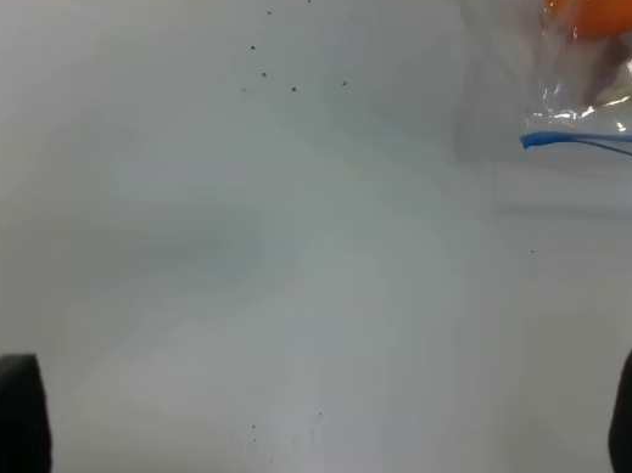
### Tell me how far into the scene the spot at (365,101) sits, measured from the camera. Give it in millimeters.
381 millimeters.

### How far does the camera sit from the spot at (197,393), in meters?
0.320 meters.

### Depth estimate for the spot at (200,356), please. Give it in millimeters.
326 millimeters.

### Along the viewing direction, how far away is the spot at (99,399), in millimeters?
318 millimeters.

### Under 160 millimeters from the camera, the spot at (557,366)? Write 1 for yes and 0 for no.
0

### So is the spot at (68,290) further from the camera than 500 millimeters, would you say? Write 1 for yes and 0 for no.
0

